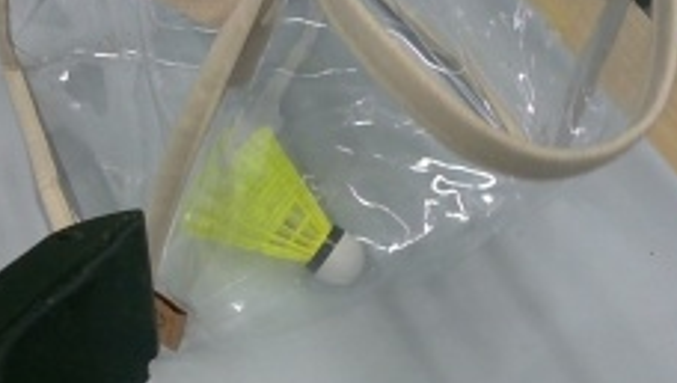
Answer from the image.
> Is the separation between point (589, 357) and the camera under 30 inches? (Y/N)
Y
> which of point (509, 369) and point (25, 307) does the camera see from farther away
point (509, 369)
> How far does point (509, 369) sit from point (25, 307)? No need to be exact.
11 inches
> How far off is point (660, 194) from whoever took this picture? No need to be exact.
14 inches
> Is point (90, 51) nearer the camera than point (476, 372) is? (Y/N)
N
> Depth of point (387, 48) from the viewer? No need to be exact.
6 inches
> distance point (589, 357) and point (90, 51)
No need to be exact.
13 inches
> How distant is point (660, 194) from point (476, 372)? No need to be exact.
6 inches
